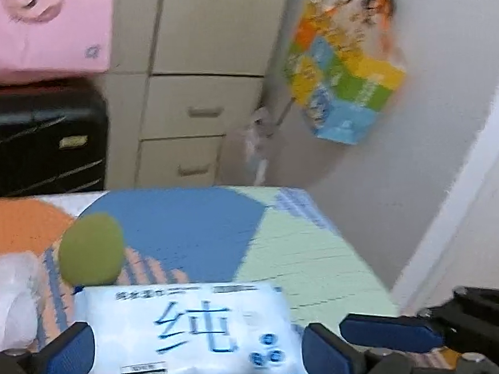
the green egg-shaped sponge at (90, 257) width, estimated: 3.8cm
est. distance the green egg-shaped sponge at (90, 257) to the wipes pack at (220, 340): 8.7cm
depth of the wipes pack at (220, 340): 21.3cm
